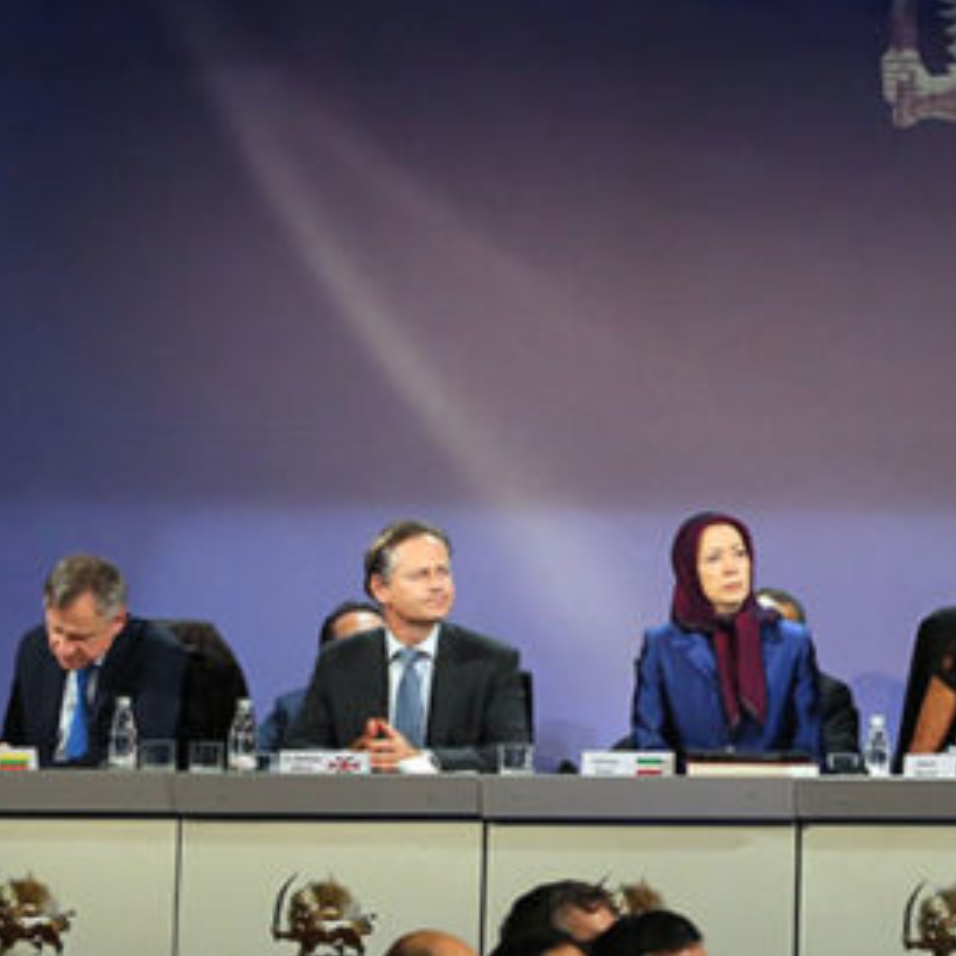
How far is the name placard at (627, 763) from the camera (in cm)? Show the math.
Edges: (578, 763), (676, 763)
Physical span ≈ 19.1 cm
Span in the image = 676 − 578 = 98 px
Focal length ≈ 6490 px
Distance = focal length × physical span / span in the image = 6490 × 19.1 / 98 = 1264.9 cm
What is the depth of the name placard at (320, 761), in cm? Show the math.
Edges: (269, 764), (370, 763)
Physical span ≈ 19.7 cm
Span in the image = √((370 − 269)² + (764 − 763)²) = 101 px
Distance = focal length × physical span / span in the image = 6490 × 19.7 / 101 = 1265.9 cm
